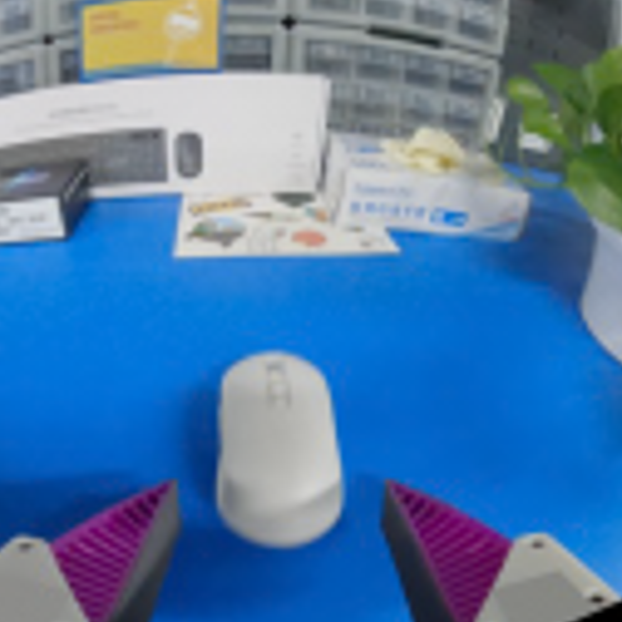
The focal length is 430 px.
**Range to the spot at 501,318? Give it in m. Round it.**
0.35 m.

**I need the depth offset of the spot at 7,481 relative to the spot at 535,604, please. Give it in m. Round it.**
0.12 m.

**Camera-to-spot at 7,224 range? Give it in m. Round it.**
0.35 m.

